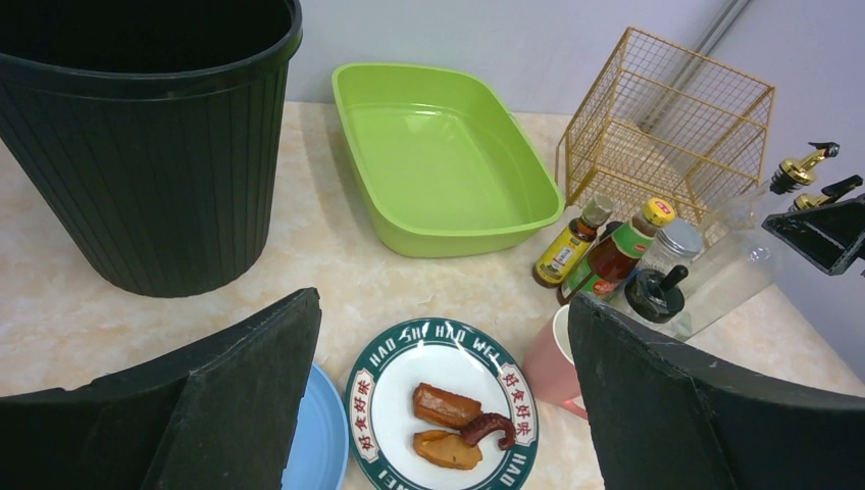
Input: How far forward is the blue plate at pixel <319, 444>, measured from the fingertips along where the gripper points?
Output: 0.035 m
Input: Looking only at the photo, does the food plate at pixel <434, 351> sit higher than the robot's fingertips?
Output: no
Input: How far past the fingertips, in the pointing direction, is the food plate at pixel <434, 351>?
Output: 0.144 m
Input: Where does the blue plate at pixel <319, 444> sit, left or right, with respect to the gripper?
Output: left
